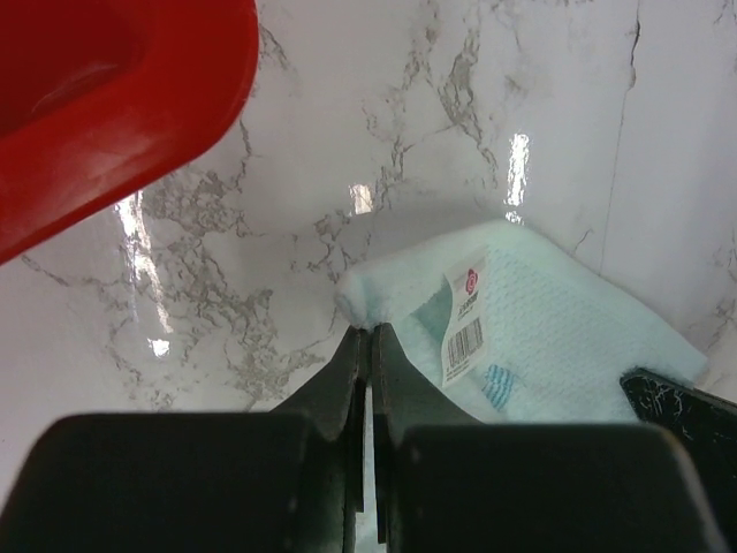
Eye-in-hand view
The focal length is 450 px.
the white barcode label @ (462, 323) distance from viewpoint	17.8 centimeters
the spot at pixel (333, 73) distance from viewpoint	14.1 centimeters
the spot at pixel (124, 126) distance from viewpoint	6.3 centimeters
